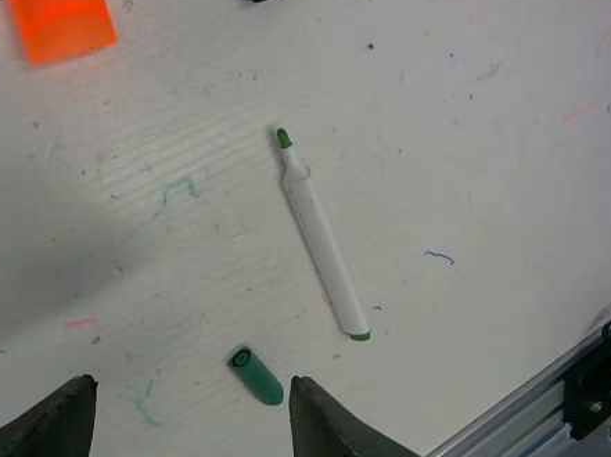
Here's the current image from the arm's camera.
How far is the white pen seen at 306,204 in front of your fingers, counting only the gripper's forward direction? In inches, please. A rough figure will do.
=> 4 in
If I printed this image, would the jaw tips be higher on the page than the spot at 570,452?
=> yes
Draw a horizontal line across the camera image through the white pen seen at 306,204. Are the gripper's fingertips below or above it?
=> below
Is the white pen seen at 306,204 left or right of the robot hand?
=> right
